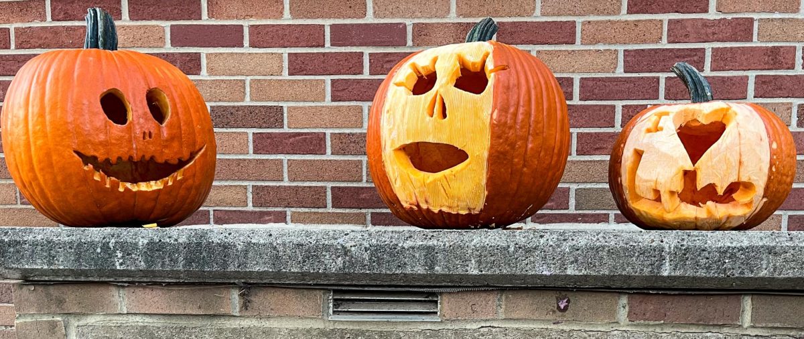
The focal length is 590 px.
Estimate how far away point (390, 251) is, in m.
0.999
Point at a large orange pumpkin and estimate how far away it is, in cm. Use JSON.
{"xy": [467, 134], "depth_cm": 98.6}
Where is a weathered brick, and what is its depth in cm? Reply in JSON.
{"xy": [559, 305], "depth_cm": 106.2}
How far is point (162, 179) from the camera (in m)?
1.062
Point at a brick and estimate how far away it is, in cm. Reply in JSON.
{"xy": [685, 309], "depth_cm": 104.9}
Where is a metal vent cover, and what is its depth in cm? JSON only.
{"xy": [383, 306], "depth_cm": 110.1}
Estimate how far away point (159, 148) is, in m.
1.039
